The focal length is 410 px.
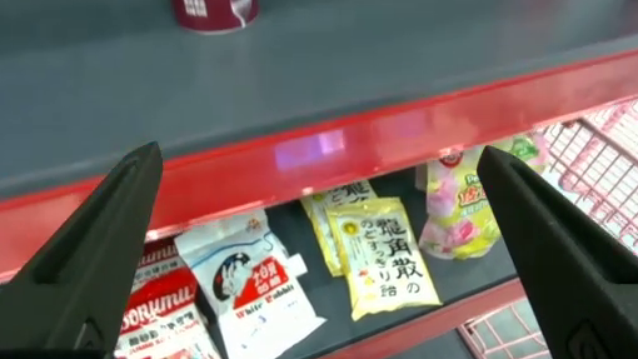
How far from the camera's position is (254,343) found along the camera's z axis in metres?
0.530

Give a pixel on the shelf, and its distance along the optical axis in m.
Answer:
(267, 83), 0.254 m

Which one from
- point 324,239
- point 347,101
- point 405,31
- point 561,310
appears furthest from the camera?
point 324,239

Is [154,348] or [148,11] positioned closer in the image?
[148,11]

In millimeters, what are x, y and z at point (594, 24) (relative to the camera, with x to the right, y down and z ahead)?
(206, -116, 318)

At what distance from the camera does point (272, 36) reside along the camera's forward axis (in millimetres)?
296

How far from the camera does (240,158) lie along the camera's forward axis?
8.70 inches

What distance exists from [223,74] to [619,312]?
237mm

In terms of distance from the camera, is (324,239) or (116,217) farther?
(324,239)

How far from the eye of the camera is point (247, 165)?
22.4cm

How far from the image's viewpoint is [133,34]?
29.8 cm

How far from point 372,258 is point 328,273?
6.9 cm

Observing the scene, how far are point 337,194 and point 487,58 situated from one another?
1.455 feet

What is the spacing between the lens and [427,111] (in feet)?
0.820

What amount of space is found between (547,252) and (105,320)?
99 millimetres

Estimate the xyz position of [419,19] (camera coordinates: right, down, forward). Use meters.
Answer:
(0.077, -0.123, 0.318)

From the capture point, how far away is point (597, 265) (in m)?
0.089

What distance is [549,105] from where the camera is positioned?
284 mm
